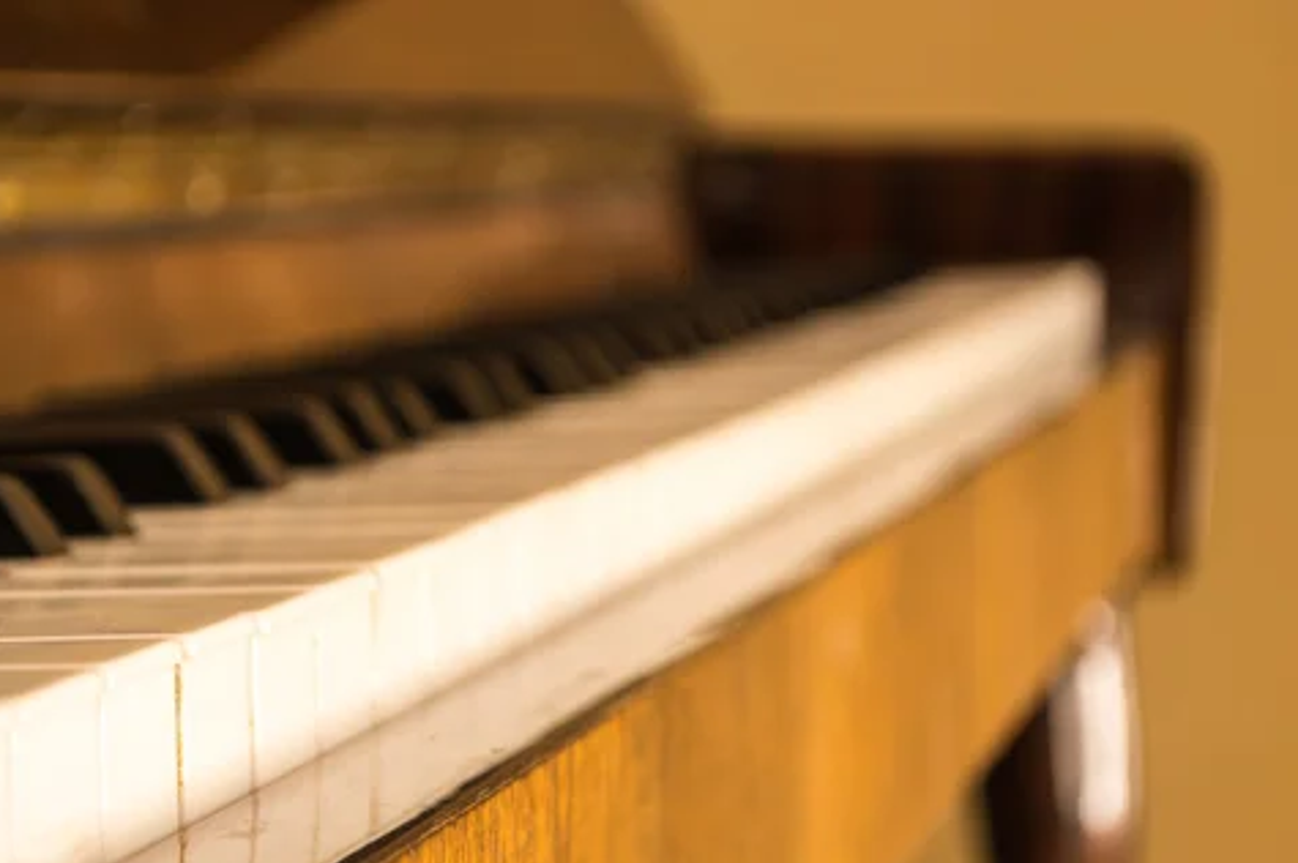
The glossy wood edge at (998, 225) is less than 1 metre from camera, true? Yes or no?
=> no
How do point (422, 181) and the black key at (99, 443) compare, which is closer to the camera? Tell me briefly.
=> That's the black key at (99, 443).
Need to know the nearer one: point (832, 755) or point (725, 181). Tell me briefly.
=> Looks like point (832, 755).
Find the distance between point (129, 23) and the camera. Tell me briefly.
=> Maybe 1.19 metres.
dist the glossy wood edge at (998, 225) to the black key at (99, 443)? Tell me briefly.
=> Straight line: 0.86 metres.
